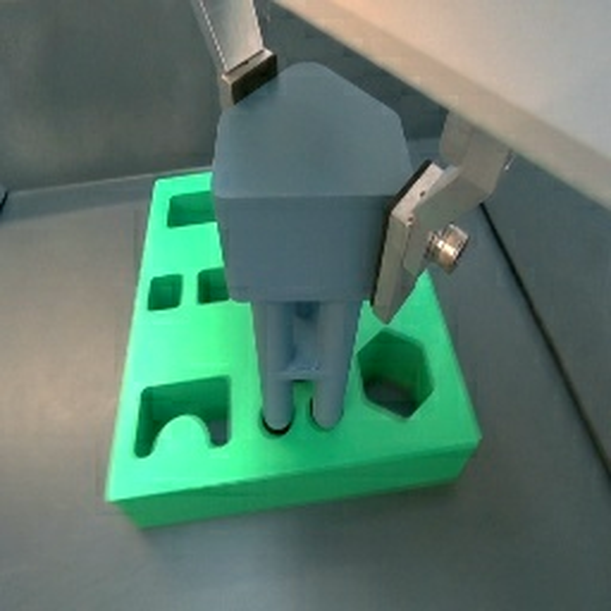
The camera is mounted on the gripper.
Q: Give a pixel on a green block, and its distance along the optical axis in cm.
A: (287, 466), 22.3 cm
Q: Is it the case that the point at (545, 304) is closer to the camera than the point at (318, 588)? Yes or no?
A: No.
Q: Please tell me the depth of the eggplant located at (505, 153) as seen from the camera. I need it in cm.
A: I can't see the eggplant here.
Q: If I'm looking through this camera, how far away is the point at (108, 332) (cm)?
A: 33.4 cm from the camera.
